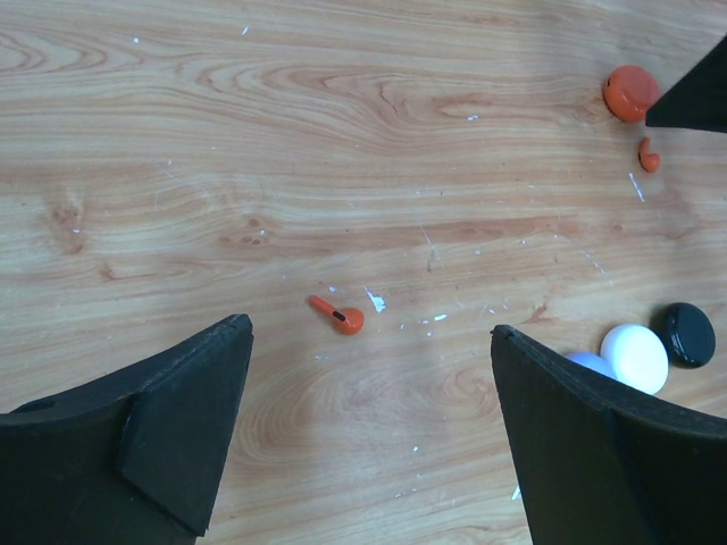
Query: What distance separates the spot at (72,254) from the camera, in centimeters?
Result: 21.9cm, roughly.
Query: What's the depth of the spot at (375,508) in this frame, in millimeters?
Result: Roughly 237mm from the viewpoint.
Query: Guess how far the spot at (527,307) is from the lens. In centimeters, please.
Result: Its depth is about 29.9cm.
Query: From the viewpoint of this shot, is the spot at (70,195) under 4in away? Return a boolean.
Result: false
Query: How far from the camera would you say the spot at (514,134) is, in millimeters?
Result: The spot at (514,134) sits about 333mm away.
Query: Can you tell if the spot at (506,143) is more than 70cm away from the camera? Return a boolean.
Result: false
